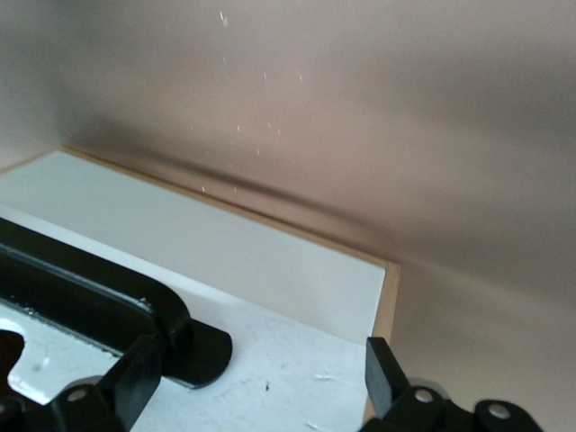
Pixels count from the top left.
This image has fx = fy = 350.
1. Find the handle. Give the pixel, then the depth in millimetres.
column 90, row 298, 169 mm
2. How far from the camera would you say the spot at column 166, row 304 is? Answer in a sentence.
In camera coordinates, the spot at column 166, row 304 has a depth of 163 mm.
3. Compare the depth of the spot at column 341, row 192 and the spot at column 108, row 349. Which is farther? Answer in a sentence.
Ranking the spot at column 341, row 192 and the spot at column 108, row 349 by depth, the farther comes out as the spot at column 341, row 192.
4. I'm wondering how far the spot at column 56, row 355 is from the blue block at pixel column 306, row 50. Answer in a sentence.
I can't tell, because I don't see any blue block.
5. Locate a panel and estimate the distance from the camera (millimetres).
column 298, row 369, 184 mm
